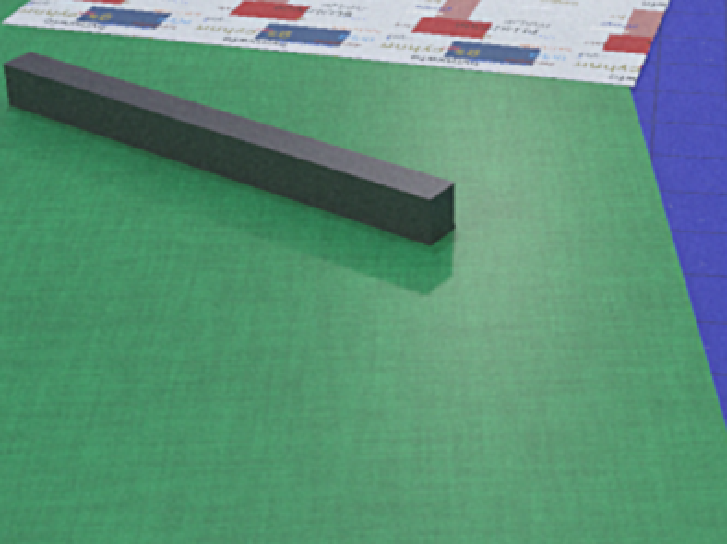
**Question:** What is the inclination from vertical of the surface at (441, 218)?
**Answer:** 0°

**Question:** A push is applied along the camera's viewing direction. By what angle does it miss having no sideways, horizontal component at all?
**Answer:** 59°

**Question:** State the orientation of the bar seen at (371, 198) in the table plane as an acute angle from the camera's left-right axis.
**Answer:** 37°

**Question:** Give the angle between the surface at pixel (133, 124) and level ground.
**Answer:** 90°

